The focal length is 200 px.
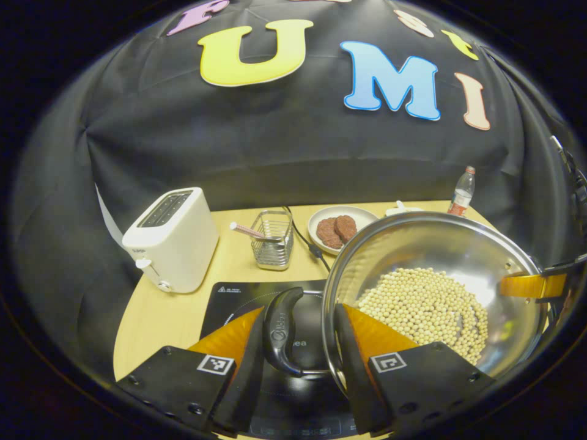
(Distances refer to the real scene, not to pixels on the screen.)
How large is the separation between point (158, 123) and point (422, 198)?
3.325ft

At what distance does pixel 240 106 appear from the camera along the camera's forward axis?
44.9 centimetres

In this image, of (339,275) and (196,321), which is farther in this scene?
(196,321)

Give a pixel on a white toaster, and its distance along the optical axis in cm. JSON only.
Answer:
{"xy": [174, 239], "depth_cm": 31.7}

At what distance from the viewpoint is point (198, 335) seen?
0.935 ft

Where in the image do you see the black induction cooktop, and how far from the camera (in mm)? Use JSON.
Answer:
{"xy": [238, 296], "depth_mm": 315}

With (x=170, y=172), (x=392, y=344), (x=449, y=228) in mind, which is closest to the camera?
(x=392, y=344)

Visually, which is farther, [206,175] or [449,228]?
[206,175]

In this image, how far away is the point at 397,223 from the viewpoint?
197mm

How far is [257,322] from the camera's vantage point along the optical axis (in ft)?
0.363

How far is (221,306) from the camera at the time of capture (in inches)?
11.56

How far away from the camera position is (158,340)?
25.7 centimetres

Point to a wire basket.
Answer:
(273, 247)

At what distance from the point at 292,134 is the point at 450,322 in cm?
59.4

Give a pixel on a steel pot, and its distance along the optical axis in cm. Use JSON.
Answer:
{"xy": [434, 244], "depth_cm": 20.8}

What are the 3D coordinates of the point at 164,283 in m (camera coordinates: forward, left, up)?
(0.330, 0.277, -0.152)

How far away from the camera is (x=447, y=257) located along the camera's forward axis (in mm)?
204

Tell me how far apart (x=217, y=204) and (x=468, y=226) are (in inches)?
27.35

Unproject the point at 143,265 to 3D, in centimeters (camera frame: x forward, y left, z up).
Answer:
(27.9, 28.4, -9.5)

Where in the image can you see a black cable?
(305, 239)

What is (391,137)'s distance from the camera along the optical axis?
52.1 cm

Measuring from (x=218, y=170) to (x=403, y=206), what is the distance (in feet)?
2.124
